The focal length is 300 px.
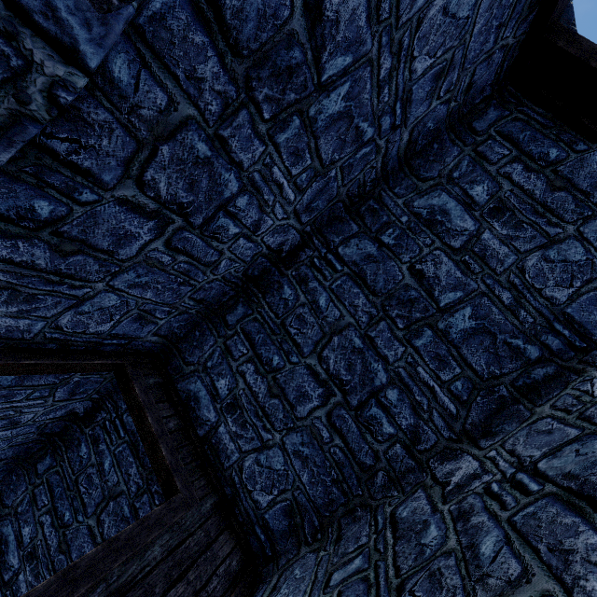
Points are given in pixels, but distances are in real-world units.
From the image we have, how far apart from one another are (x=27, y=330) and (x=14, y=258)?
35.1 inches

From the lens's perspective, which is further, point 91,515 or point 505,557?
point 91,515

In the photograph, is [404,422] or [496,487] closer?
[496,487]

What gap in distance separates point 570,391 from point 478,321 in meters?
0.95

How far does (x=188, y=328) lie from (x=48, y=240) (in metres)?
2.29

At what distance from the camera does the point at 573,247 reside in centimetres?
316

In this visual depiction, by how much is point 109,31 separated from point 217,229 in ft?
5.53

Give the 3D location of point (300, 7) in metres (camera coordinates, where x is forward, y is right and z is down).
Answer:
(1.75, 0.01, -1.70)

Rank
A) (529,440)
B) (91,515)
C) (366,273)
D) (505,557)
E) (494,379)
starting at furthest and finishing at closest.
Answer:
1. (91,515)
2. (366,273)
3. (494,379)
4. (529,440)
5. (505,557)

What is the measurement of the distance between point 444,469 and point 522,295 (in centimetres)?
198

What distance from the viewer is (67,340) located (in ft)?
9.64

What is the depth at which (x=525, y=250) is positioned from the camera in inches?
129

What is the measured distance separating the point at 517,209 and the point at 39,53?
415cm

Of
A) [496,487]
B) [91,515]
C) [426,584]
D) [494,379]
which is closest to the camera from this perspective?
[426,584]

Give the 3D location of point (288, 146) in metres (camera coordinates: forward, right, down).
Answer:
(2.56, -0.08, -1.30)

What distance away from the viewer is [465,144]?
3.71 m

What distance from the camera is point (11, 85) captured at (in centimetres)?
123

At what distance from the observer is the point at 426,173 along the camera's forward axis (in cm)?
377

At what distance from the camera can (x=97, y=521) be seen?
13.2 feet

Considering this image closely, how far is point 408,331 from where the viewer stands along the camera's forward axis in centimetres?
344

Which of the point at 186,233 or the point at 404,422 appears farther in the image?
the point at 404,422

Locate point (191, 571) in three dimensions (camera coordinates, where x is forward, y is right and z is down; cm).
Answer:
(271, -97, 247)

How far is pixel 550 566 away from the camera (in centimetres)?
133
